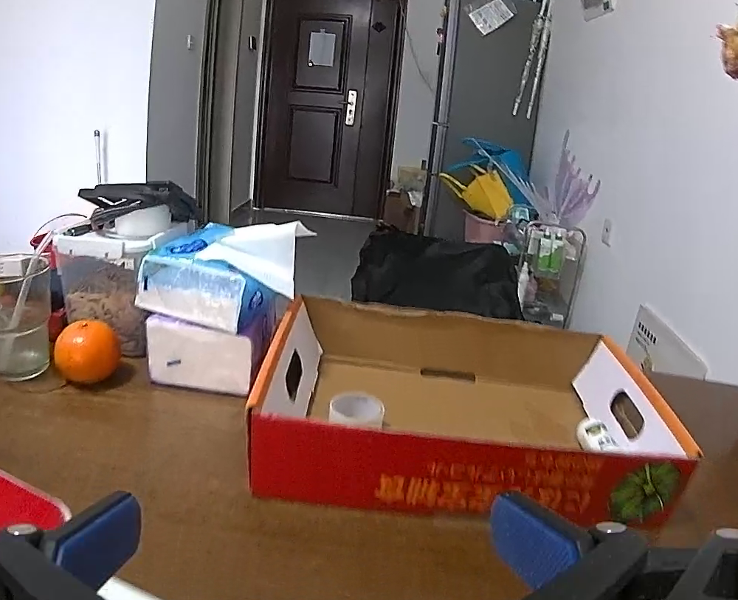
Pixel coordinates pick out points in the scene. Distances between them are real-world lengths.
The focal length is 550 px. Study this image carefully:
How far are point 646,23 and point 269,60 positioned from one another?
3.614 m

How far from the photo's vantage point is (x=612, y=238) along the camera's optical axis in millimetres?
1836

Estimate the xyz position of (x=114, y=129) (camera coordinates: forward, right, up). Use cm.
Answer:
(253.1, -127.8, 90.8)

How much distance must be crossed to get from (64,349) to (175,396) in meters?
0.115

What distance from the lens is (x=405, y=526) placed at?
0.357 metres

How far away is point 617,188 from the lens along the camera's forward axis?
6.045 ft

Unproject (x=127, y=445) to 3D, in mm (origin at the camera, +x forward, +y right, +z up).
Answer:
(398, -191, -113)

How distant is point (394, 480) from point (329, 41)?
4.736 metres

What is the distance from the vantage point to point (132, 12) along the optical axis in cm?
233.1

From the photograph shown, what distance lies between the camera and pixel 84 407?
435mm

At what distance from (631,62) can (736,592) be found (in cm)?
207.8

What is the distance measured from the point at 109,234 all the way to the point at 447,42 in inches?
109.64

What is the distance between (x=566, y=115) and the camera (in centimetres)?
243.8

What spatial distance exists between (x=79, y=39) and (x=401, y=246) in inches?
83.01

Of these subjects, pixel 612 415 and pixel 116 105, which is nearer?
pixel 612 415

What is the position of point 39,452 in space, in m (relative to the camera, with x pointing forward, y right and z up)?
(0.367, -0.258, -0.116)

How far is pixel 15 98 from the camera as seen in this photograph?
243.7cm

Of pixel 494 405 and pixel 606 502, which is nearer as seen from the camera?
pixel 606 502

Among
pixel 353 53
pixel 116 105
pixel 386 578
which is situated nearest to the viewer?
pixel 386 578

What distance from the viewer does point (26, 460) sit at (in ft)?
1.165

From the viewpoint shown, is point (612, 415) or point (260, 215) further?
point (260, 215)

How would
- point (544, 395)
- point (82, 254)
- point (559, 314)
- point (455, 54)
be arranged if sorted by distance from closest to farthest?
point (82, 254) → point (544, 395) → point (559, 314) → point (455, 54)

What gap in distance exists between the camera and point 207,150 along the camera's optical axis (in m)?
3.649
